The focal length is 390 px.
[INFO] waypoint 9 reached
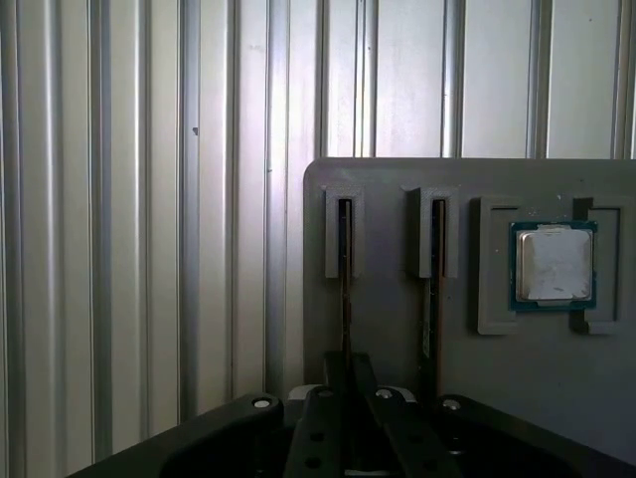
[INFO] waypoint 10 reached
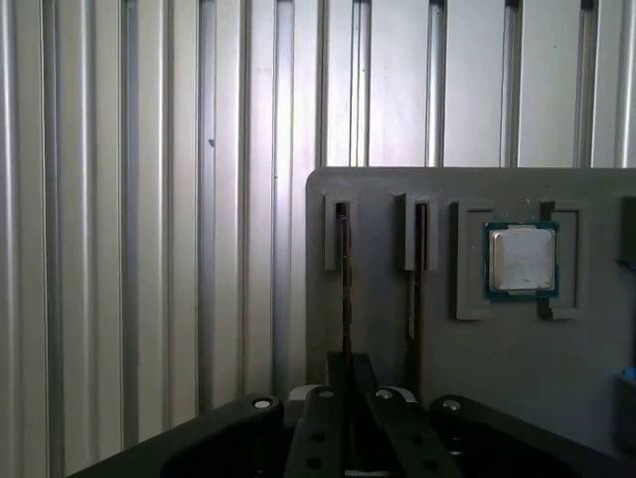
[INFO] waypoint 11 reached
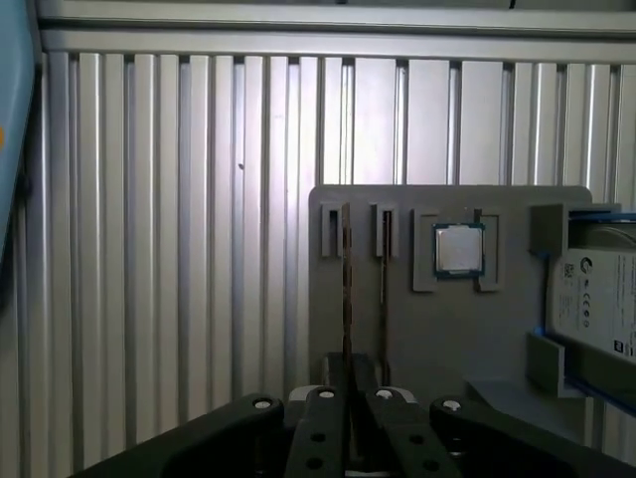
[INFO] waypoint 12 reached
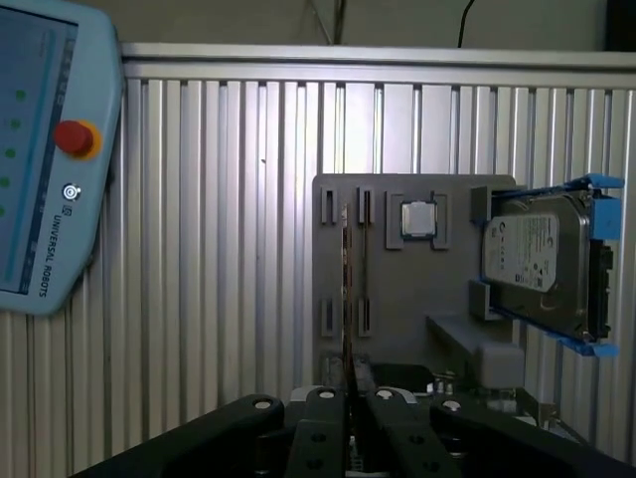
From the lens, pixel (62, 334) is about 40.3 centimeters away.
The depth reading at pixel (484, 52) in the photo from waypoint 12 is 39.5 centimeters.
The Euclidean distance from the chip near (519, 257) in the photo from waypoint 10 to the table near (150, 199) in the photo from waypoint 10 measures 18.6 centimeters.
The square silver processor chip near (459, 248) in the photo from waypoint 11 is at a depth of 27.1 centimeters.
